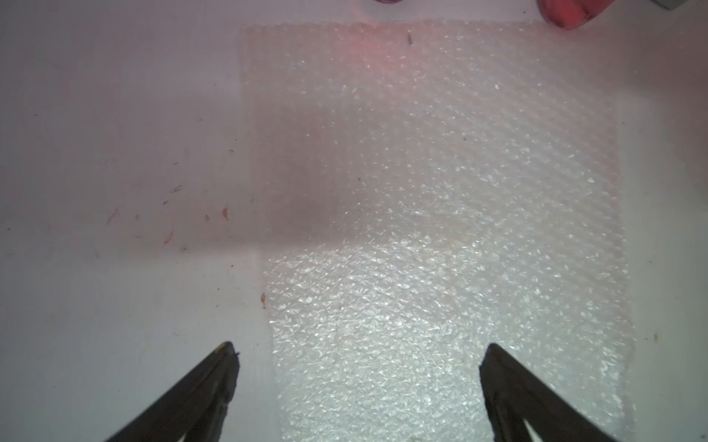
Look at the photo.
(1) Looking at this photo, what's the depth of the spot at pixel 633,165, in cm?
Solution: About 21.7 cm.
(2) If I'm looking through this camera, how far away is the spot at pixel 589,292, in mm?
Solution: About 213 mm.
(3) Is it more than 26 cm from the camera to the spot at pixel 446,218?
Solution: No.
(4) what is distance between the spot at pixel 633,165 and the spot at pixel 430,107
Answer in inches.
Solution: About 7.6 in.
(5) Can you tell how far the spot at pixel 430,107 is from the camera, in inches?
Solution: About 7.5 in.
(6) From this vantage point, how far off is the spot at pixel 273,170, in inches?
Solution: About 6.9 in.
